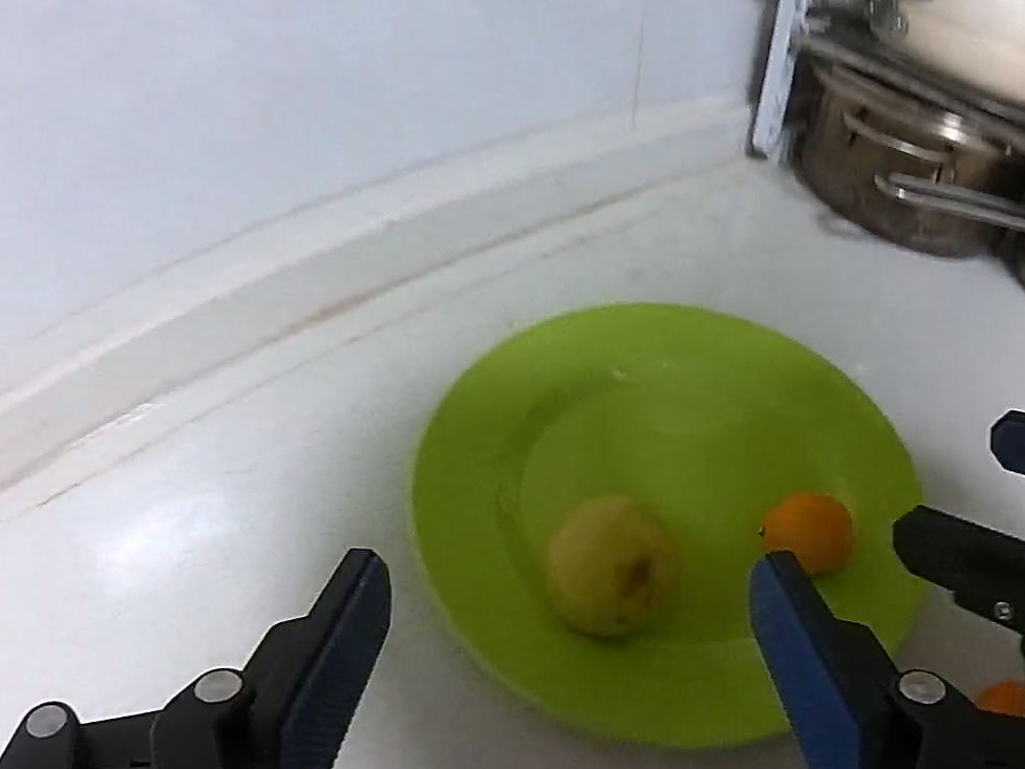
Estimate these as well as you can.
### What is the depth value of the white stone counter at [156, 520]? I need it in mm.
248 mm from the camera.

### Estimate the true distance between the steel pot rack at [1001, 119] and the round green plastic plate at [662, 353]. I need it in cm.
Just about 29.0 cm.

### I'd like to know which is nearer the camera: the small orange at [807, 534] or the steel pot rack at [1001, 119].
The small orange is nearer the lens.

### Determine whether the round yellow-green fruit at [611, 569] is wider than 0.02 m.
Yes.

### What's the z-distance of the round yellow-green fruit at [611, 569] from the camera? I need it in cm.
Somewhere near 19.7 cm.

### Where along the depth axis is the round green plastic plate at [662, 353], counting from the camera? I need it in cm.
Estimated at 32.0 cm.

